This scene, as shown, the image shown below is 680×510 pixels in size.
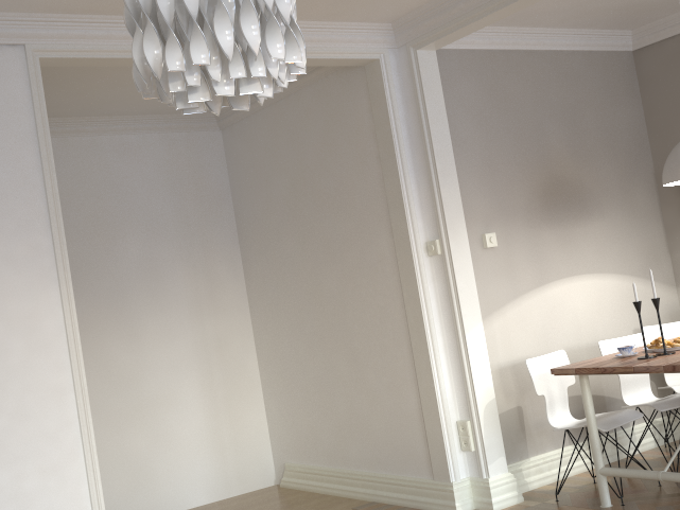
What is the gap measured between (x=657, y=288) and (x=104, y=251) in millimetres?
3790

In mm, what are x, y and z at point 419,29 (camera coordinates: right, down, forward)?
(442, -1264, 5286)

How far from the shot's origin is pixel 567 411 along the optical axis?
216 inches

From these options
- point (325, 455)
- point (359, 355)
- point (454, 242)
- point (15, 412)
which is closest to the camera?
point (15, 412)

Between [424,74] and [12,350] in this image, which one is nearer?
[12,350]

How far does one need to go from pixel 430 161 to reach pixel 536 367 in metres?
1.31

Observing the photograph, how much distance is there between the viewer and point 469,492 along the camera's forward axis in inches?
211

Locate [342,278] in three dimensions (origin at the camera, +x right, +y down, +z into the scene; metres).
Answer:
(0.01, 0.15, 5.99)

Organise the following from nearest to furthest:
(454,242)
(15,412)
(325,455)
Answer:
(15,412)
(454,242)
(325,455)

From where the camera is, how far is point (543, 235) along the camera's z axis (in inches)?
236

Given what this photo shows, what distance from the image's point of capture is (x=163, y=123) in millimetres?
6740

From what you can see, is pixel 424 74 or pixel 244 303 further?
pixel 244 303

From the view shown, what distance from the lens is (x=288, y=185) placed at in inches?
251

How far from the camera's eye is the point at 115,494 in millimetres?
6228

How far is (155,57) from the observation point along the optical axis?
1784 millimetres

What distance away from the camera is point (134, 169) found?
6.60 meters

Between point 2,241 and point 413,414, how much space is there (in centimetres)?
262

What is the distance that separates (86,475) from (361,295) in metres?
2.23

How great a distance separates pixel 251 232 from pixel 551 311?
86.9 inches

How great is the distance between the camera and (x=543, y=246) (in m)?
5.99

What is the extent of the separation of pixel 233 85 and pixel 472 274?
3738 millimetres

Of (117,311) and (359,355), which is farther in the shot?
(117,311)

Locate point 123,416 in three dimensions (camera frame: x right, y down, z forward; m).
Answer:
(-1.47, 1.10, 6.33)
